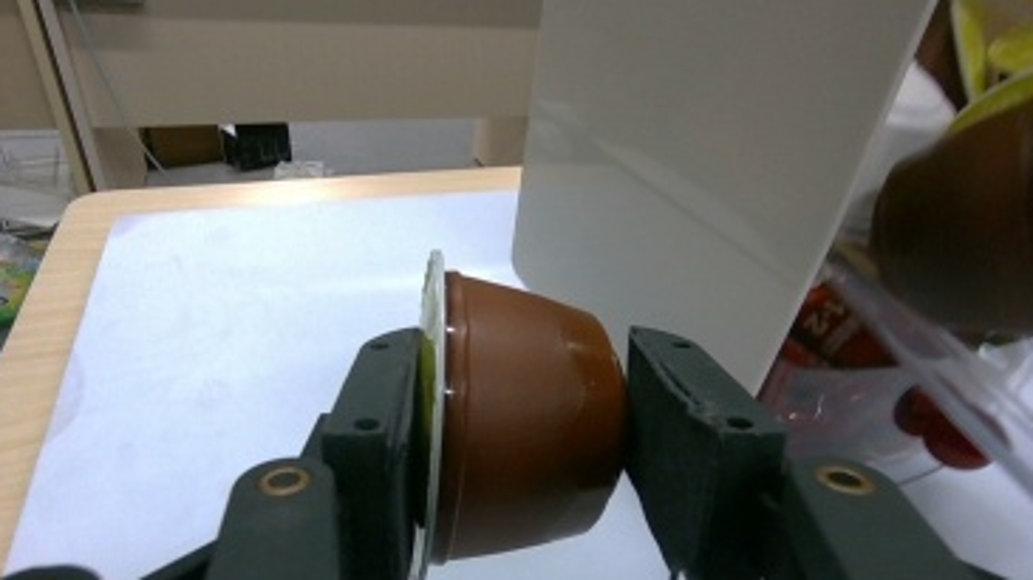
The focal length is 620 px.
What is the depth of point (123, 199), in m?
0.426
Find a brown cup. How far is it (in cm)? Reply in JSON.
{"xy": [527, 411], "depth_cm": 8.7}
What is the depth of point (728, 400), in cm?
7.9
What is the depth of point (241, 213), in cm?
37.7
